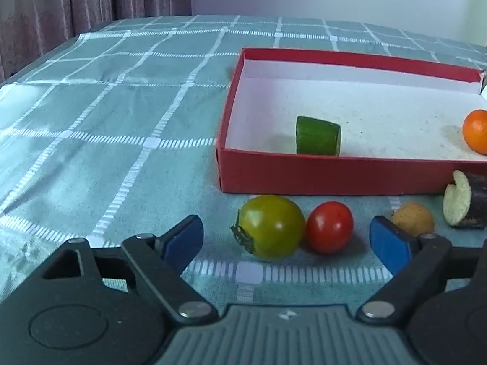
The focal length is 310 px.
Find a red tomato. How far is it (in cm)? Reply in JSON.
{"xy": [329, 225], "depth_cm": 15.5}
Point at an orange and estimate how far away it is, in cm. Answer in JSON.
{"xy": [483, 131], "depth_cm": 23.8}
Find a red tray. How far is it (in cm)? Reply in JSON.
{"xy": [399, 112], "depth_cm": 29.9}
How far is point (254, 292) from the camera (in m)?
0.138
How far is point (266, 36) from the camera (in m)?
0.486
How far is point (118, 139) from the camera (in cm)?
23.1
